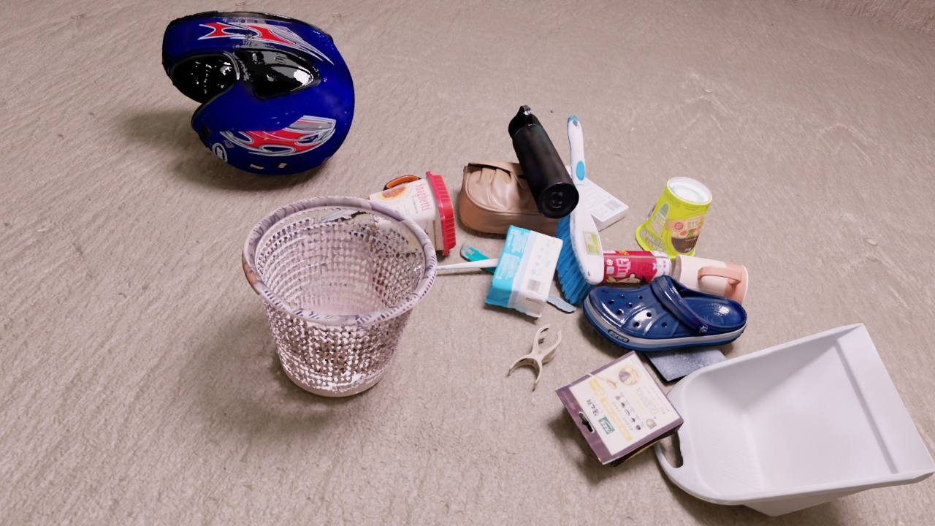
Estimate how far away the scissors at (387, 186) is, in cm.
117.7
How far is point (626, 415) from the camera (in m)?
0.84
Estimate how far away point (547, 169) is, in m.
1.09
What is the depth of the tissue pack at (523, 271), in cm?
104.3
